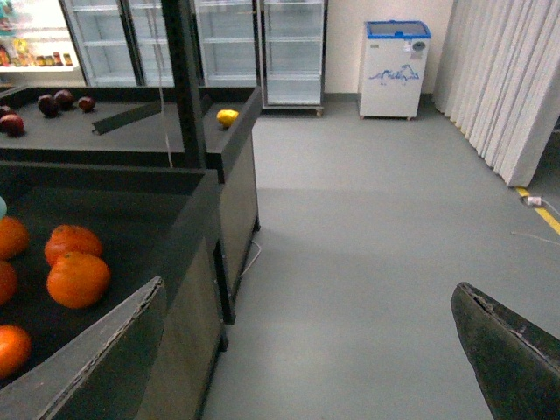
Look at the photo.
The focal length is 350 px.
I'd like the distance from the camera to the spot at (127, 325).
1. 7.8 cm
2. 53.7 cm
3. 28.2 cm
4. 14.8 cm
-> 1
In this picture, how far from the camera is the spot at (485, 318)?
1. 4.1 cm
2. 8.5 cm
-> 2
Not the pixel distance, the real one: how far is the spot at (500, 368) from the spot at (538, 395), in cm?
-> 1.0 cm
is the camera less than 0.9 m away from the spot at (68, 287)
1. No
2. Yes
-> 2
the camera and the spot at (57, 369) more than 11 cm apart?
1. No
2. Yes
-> 1
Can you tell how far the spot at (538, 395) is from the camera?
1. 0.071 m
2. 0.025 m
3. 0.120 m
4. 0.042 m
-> 1
